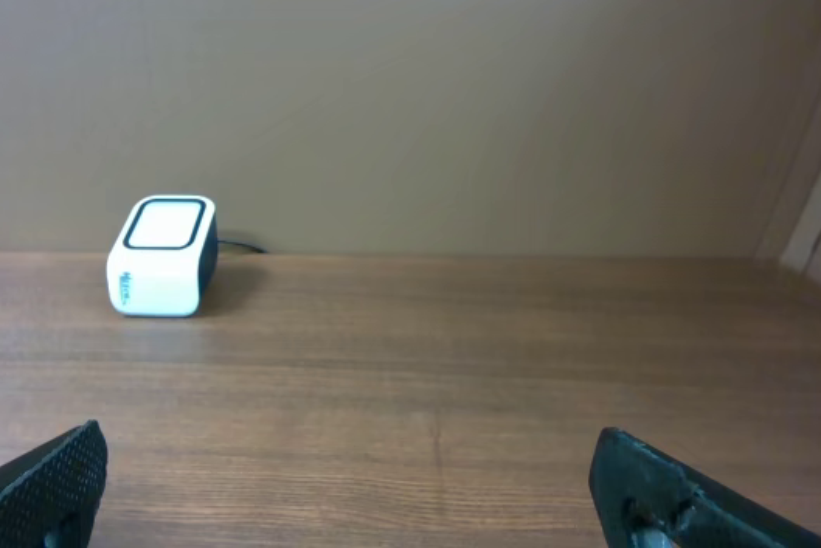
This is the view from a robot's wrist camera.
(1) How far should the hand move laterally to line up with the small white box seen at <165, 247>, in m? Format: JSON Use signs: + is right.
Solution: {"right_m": -0.183}
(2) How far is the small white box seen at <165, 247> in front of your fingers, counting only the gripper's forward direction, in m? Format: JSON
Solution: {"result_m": 0.383}
